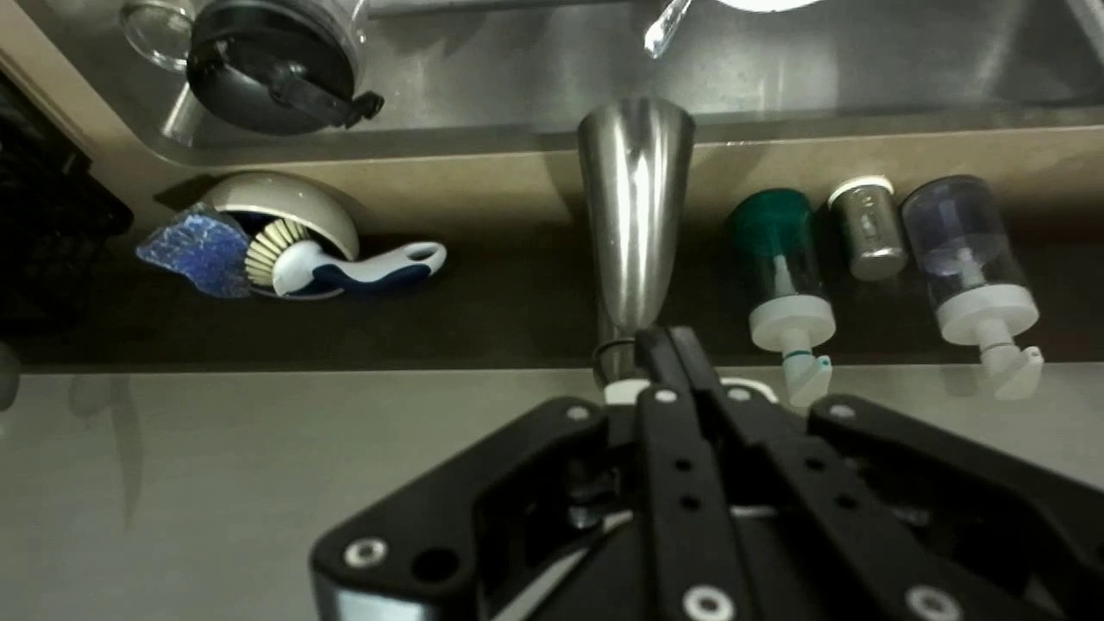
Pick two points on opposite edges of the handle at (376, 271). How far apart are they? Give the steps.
Real size ≈ 10.1 cm
Opposite edges: (325, 282), (445, 258)
Size in pixels = √((445 - 325)² + (282 - 258)²) = 122 px
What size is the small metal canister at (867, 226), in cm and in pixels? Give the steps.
Real size ≈ 8.0 cm
Opposite edges: (856, 178), (879, 279)
Size in pixels = √((879 - 856)² + (279 - 178)²) = 104 px
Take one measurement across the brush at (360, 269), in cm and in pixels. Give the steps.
Real size ≈ 13.9 cm
Opposite edges: (248, 252), (424, 279)
Size in pixels = √((424 - 248)² + (279 - 252)²) = 178 px
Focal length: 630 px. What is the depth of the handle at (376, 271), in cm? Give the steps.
Distance from the camera = focal length × real size / size in pixels = 630 × 10.1 / 122 = 52.2 cm
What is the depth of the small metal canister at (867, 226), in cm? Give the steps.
Distance from the camera = focal length × real size / size in pixels = 630 × 8.0 / 104 = 48.5 cm
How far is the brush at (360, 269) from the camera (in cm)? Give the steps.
Distance from the camera = focal length × real size / size in pixels = 630 × 13.9 / 178 = 49.2 cm
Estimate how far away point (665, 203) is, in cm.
27.0
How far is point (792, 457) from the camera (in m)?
0.100
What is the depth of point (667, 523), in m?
0.085
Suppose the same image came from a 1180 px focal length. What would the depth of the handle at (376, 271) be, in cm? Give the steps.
Distance from the camera = focal length × real size / size in pixels = 1180 × 10.1 / 122 = 97.7 cm
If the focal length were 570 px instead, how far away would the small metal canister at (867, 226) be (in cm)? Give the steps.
Distance from the camera = focal length × real size / size in pixels = 570 × 8.0 / 104 = 43.8 cm
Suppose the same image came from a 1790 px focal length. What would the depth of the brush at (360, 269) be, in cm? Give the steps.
Distance from the camera = focal length × real size / size in pixels = 1790 × 13.9 / 178 = 139.8 cm
